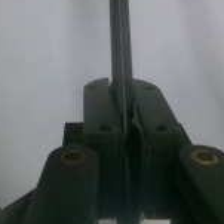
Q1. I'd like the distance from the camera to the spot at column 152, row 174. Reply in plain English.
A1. Looking through the camera, the spot at column 152, row 174 is about 8.0 cm away.

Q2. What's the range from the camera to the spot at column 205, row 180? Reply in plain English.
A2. From the lens, the spot at column 205, row 180 is about 6.6 cm away.

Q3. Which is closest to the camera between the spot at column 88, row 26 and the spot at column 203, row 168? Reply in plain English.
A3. The nearer to the camera, of the spot at column 88, row 26 and the spot at column 203, row 168, is the spot at column 203, row 168.

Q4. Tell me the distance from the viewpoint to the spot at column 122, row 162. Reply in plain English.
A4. The distance from the camera to the spot at column 122, row 162 is 8.4 cm.

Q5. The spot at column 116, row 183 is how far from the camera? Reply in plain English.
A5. The distance between the lens and the spot at column 116, row 183 is 8.2 cm.

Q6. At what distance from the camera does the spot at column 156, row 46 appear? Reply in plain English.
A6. The spot at column 156, row 46 sits 17.1 cm from the camera.

